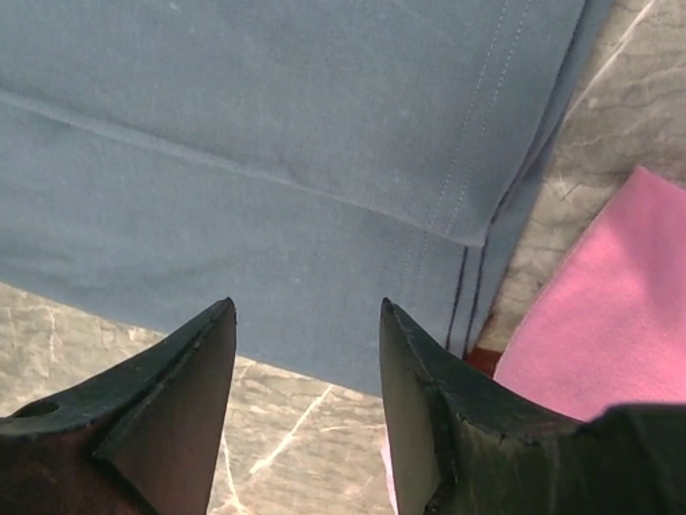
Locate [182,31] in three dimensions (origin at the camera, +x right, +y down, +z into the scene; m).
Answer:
(-0.059, -0.083, 0.191)

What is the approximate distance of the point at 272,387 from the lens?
0.291 m

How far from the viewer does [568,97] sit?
17.0cm

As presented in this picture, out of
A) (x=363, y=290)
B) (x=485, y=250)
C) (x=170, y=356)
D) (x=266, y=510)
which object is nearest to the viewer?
(x=170, y=356)

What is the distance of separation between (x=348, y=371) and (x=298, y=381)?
3.7cm

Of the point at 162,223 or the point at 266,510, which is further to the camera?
the point at 266,510

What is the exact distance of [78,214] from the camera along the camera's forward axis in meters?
0.250

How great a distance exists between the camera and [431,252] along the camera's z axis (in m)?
0.215

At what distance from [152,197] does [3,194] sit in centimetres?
8.9

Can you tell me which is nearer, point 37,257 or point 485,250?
point 485,250

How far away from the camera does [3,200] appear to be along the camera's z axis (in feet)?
0.852

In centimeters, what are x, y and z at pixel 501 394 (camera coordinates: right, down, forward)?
(2.5, 2.2, 8.5)

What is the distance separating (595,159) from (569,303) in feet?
0.160

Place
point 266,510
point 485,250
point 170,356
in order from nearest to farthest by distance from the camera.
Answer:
point 170,356 → point 485,250 → point 266,510

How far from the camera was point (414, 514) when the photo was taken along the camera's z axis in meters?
0.090

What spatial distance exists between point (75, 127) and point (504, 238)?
0.185m

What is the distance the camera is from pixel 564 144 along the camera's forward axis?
17.9 centimetres

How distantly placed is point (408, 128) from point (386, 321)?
0.279 ft

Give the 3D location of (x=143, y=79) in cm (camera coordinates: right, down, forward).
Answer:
(-7.9, -7.0, 20.6)

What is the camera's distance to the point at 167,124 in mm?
215

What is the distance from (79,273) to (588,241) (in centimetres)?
23.9

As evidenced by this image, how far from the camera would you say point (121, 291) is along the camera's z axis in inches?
10.71

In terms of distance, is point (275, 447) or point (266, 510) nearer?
point (275, 447)
